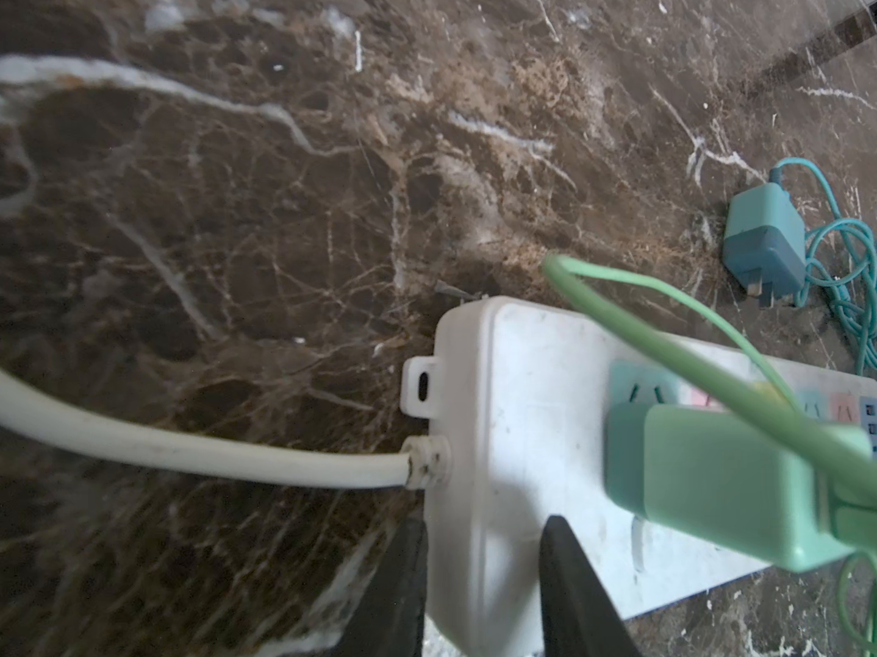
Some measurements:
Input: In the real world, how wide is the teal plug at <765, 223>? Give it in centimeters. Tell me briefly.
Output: It's about 4.3 centimetres across.
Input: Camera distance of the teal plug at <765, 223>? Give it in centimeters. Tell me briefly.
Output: I'd say 21.2 centimetres.
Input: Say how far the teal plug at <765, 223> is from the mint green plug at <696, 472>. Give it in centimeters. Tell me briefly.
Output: Looks like 17.4 centimetres.
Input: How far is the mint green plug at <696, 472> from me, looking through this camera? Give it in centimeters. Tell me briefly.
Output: 9.0 centimetres.
